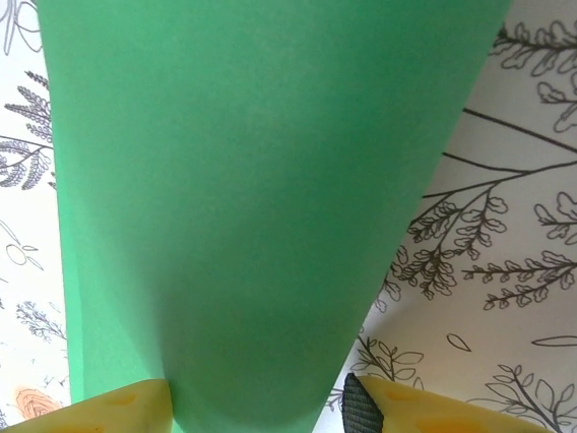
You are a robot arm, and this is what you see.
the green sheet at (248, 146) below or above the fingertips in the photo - above
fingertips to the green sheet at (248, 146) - 5.7 cm
